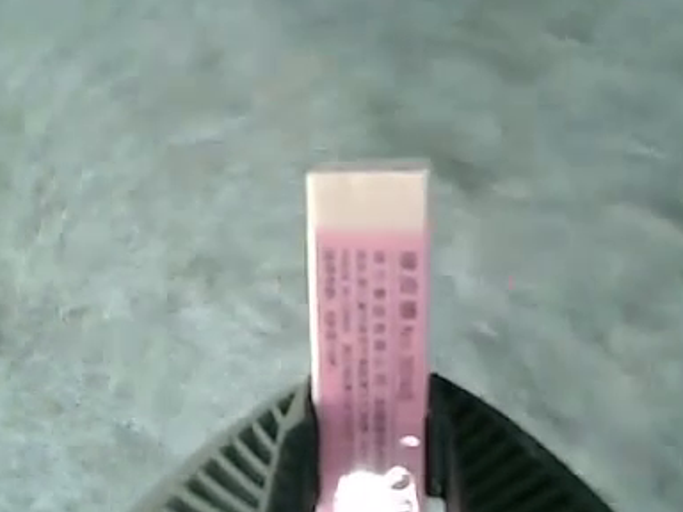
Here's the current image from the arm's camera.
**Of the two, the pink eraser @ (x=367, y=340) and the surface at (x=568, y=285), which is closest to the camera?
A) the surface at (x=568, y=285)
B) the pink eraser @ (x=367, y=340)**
B) the pink eraser @ (x=367, y=340)

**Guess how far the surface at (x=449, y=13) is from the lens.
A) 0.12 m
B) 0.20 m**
B) 0.20 m

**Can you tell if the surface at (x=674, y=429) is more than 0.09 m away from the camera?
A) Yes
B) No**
A) Yes

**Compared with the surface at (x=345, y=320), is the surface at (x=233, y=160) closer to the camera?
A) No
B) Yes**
A) No

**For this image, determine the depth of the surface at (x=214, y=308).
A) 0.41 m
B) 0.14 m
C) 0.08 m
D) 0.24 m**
D) 0.24 m

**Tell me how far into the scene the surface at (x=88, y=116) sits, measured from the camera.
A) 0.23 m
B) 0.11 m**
A) 0.23 m

